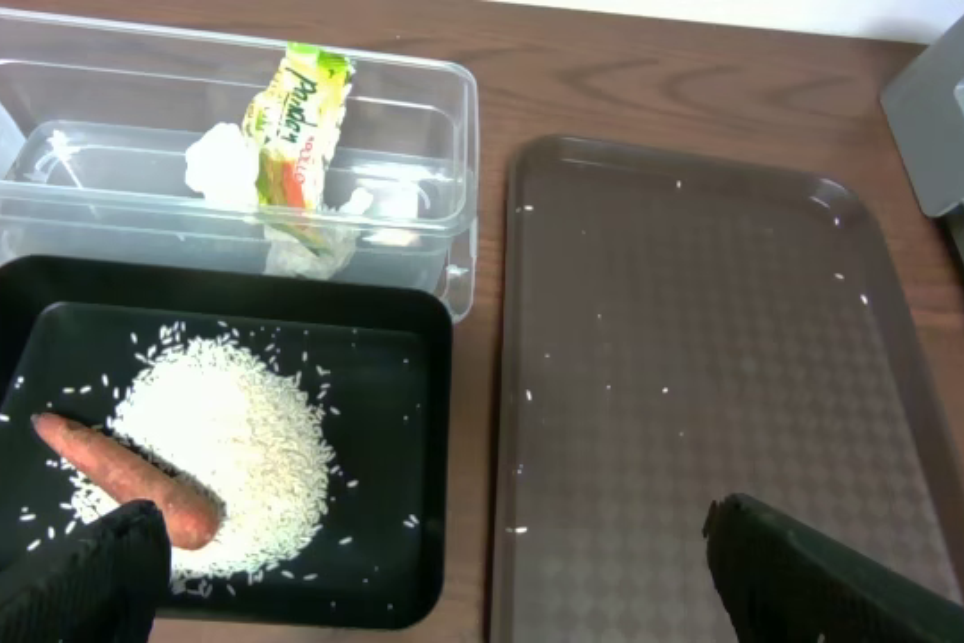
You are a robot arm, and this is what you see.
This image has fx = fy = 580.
**Question:** Could you estimate how far the shallow black rectangular tray at (59,311) is from the fingertips of the gripper?
1) 22.7 cm 2) 36.5 cm 3) 14.2 cm 4) 8.8 cm
**Answer:** 2

**Question:** Are my finger tips less than 30 cm off from the large dark brown serving tray at (713,368)?
1) Yes 2) No
**Answer:** 2

**Question:** Would moving the gripper 7.5 cm in its pointing direction leave it still before the carrot?
1) No 2) Yes
**Answer:** 2

